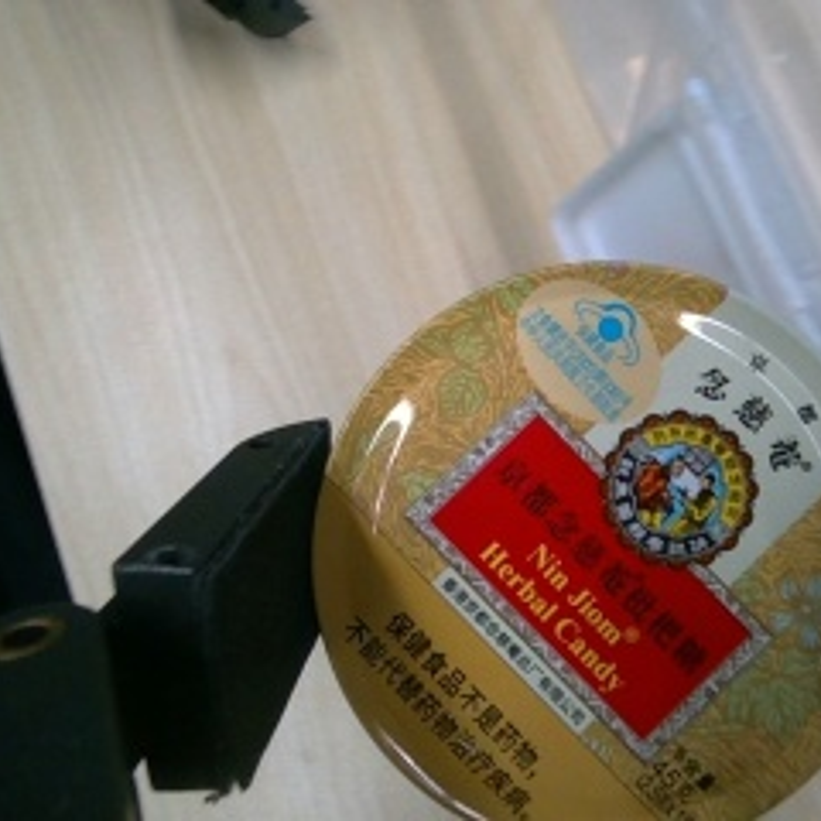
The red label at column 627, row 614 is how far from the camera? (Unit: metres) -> around 0.075 m
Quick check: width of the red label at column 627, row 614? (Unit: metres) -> around 0.012 m
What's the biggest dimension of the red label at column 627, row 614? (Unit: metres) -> around 0.031 m
